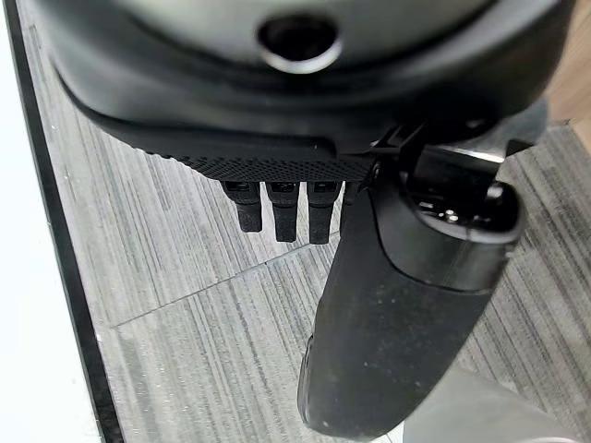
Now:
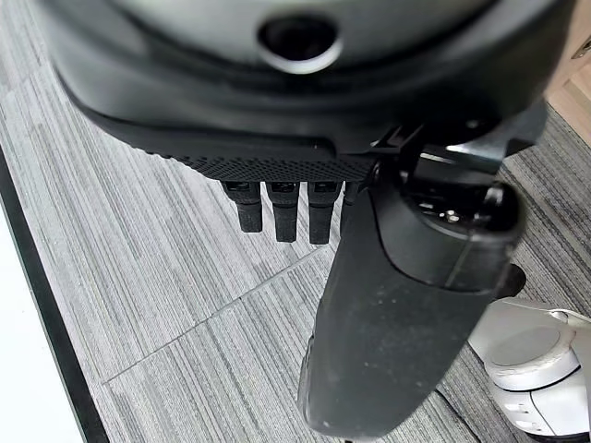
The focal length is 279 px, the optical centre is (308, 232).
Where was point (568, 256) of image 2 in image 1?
[571, 267]
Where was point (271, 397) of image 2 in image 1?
[283, 359]
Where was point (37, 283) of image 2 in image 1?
[55, 218]
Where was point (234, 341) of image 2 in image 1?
[254, 302]
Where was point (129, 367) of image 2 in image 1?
[142, 315]
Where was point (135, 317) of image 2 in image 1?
[155, 267]
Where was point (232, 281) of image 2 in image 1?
[259, 246]
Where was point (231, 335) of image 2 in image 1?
[252, 296]
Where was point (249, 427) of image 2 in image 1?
[258, 385]
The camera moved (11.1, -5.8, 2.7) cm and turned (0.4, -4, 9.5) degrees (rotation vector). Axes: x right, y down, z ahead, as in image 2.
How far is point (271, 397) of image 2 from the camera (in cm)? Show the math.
Match in image 1: (283, 359)
Lens distortion: small
Corrected for the turn = (283, 359) rotated by (-0.4, 4, -9.5) degrees = (324, 362)
Parallax in x = 324 - 271 = 53 px
Pixels from centre = 324 - 308 = 16 px
Depth = (focal length × move right - pixels from centre × move ahead) / parallax = (279 × 11.1 - 16 × 2.7) / 53 = (3096.9 - 43.2) / 53 = 3053.7 / 53 = 57.6 cm
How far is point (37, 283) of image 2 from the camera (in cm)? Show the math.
Match in image 1: (55, 218)
Lens distortion: small
Corrected for the turn = (55, 218) rotated by (-0.4, 4, -9.5) degrees = (90, 259)
Parallax in x = 90 - 37 = 53 px
Pixels from centre = 90 - 308 = -218 px
Depth = (focal length × move right - pixels from centre × move ahead) / parallax = (279 × 11.1 - (-218) × 2.7) / 53 = (3096.9 - (-588.6)) / 53 = 3685.5 / 53 = 69.5 cm
